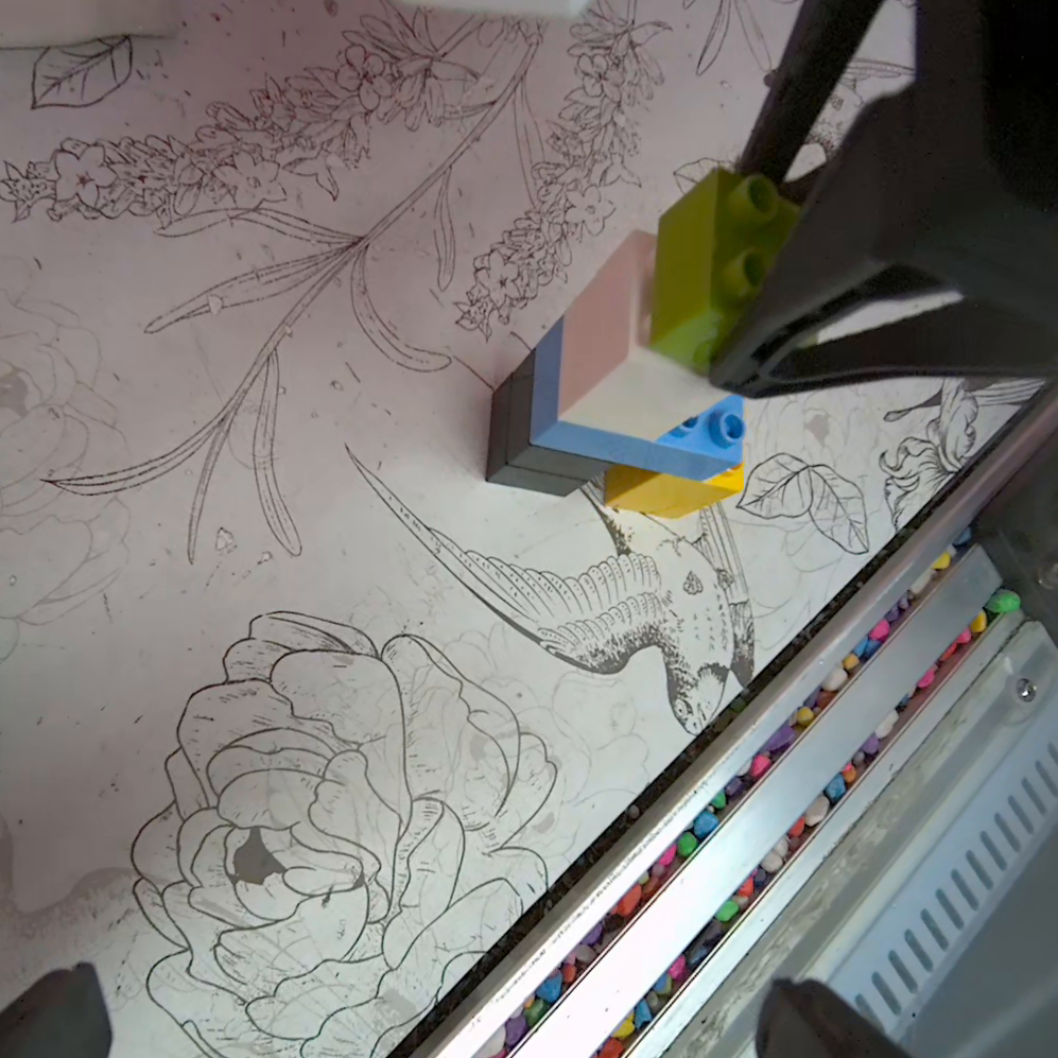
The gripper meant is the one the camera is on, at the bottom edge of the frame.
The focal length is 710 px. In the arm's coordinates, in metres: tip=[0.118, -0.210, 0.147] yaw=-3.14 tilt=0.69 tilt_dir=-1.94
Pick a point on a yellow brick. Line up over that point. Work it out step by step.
Yellow brick: at (638, 489)
Where the gripper would land: (314, 859)
Gap right in the picture ≈ 0.107 m
Gap up in the picture ≈ 0.117 m
Picture right, in the arm's axes = (cos(yaw), sin(yaw)) = (cos(-3.14), sin(-3.14)) = (-1.000, -0.002)
Picture up, in the arm's axes = (-sin(yaw), cos(yaw)) = (0.002, -1.000)
Move = gap right · picture right + gap up · picture up = 0.107 · (-1.000, -0.002) + 0.117 · (0.002, -1.000) = (-0.107, -0.117) m
Goal = tip + move = (0.118, -0.210) + (-0.107, -0.117) = (0.011, -0.327) m
Distance to move = √((-0.107)² + (-0.117)²) = 0.159 m
Lined up before moving (within 0.02 m)? 0.159 ≥ 0.02, so no
